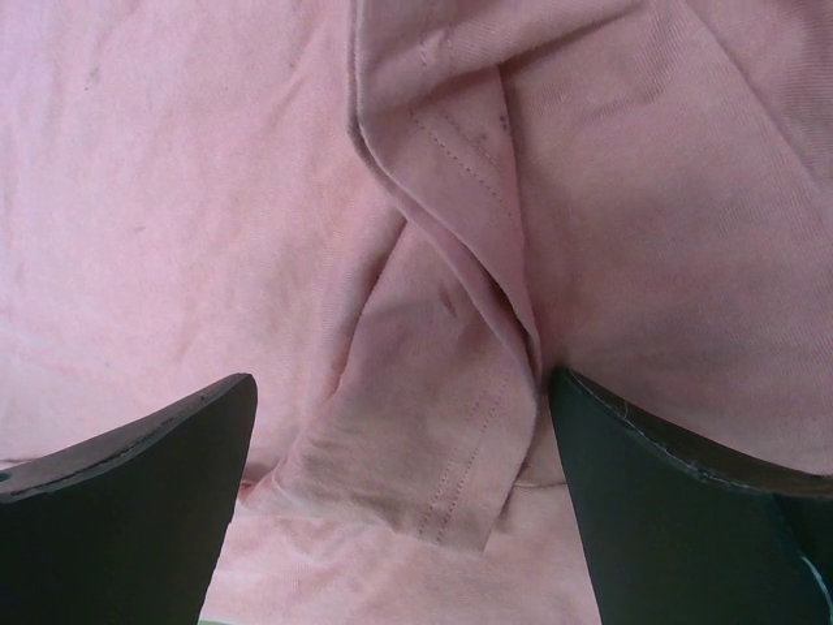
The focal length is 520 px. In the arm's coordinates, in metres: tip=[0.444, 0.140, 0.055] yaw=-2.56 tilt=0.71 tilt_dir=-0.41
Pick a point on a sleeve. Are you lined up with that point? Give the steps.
Sleeve: at (443, 443)
Spot straight below the gripper: (414, 371)
Offset right in the image ≈ 0.008 m
Offset up in the image ≈ -0.024 m
Image right, in the arm's axes = (cos(yaw), sin(yaw)) = (cos(-2.56), sin(-2.56)) = (-0.836, -0.549)
Image up, in the arm's axes = (-sin(yaw), cos(yaw)) = (0.549, -0.836)
Move = offset right · image right + offset up · image up = 0.008 · (-0.836, -0.549) + (-0.024) · (0.549, -0.836) = (-0.020, 0.016) m
Goal = tip + move = (0.444, 0.140) + (-0.020, 0.016) = (0.424, 0.156) m
Length of the move = √((-0.020)² + 0.016²) = 0.026 m
Lined up (within 0.02 m)? 0.026 ≥ 0.02, so no
